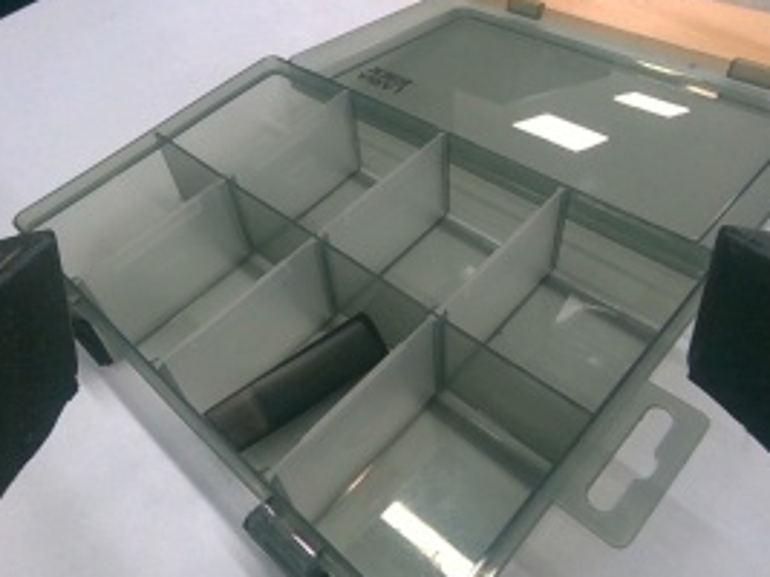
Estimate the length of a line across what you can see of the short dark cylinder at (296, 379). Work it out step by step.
Real size ≈ 1.5 cm
Edges: (286, 364), (313, 406)
Apparent size = √((313 − 286)² + (406 − 364)²) = 50 px
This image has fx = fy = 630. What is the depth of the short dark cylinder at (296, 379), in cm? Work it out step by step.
Distance from the camera = focal length × real size ÷ apparent size = 630 × 1.5 ÷ 50 = 18.9 cm
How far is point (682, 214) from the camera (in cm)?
23.7
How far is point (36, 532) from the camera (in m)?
0.192
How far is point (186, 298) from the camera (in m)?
0.238
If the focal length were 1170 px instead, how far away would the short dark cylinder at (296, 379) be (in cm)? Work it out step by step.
Distance from the camera = focal length × real size ÷ apparent size = 1170 × 1.5 ÷ 50 = 35.1 cm
